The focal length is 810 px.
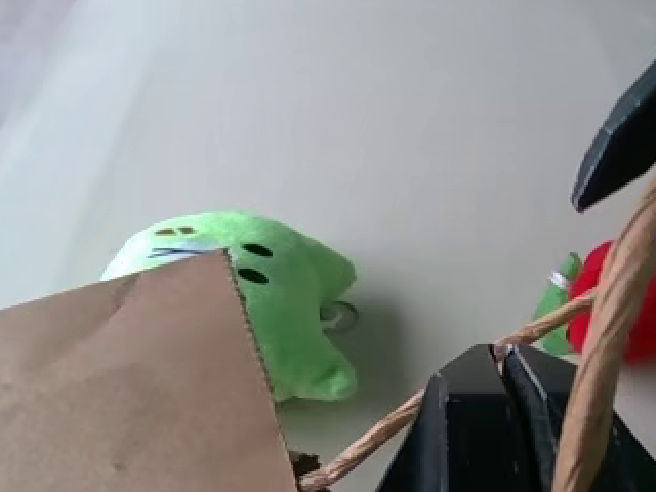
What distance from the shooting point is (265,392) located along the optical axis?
143 mm

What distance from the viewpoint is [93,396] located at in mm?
150

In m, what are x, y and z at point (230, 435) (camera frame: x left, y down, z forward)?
(0.017, 0.033, 0.138)

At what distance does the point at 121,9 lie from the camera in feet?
1.778

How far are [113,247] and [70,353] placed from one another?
8.33 inches

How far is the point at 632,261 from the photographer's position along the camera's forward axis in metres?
0.062

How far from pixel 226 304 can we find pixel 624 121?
164mm

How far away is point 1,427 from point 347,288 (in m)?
0.175

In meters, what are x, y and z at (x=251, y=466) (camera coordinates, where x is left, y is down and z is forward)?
(0.013, 0.036, 0.133)

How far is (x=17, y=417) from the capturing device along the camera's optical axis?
0.495 ft

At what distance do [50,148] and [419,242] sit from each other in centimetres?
19.6

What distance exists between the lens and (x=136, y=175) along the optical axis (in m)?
0.403

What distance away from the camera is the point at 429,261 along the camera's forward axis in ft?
1.115

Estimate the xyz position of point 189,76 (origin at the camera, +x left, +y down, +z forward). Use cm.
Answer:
(7.5, -9.3, 47.2)

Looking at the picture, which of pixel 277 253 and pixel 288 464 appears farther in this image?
pixel 277 253

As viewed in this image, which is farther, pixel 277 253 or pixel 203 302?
pixel 277 253

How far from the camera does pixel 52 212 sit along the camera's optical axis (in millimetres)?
386

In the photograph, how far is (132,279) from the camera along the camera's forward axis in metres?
0.170

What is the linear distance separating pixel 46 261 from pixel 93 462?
23.7 centimetres

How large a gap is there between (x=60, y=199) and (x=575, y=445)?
361 mm
